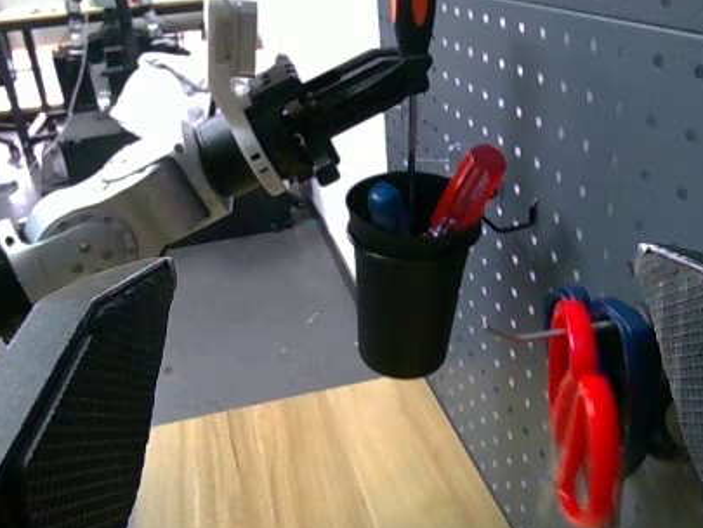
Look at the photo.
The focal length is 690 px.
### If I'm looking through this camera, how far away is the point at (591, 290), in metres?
0.347m

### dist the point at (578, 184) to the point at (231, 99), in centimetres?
18.1cm

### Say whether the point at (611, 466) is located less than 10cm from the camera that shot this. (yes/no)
no

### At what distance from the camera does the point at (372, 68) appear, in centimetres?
36.1cm

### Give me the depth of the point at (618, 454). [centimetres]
27.2cm

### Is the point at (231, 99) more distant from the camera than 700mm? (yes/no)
no

